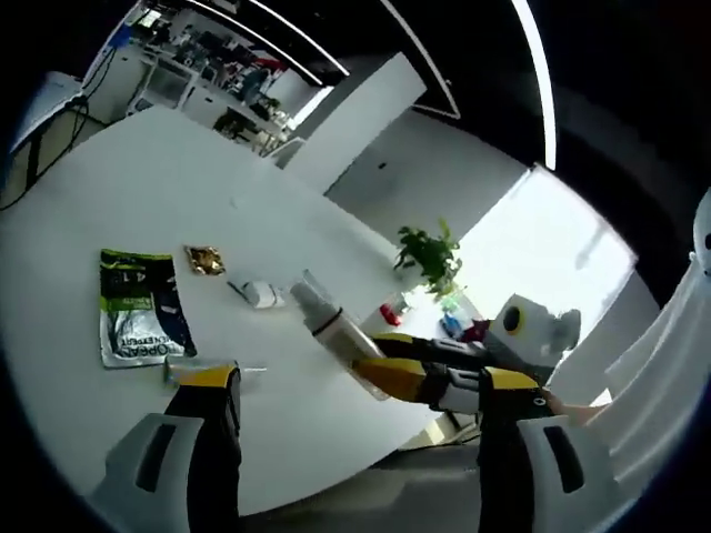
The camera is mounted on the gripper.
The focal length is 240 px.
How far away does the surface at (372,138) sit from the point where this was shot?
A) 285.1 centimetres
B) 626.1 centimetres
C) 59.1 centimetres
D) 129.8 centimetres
A) 285.1 centimetres
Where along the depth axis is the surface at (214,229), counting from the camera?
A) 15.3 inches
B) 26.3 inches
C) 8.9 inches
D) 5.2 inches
A) 15.3 inches
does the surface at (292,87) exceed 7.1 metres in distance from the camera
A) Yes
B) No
B) No
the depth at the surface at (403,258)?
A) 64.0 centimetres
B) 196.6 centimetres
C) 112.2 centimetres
C) 112.2 centimetres
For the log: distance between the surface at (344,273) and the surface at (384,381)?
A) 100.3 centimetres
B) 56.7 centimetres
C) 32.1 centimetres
B) 56.7 centimetres
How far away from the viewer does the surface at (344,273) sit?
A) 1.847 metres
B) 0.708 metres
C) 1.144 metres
B) 0.708 metres
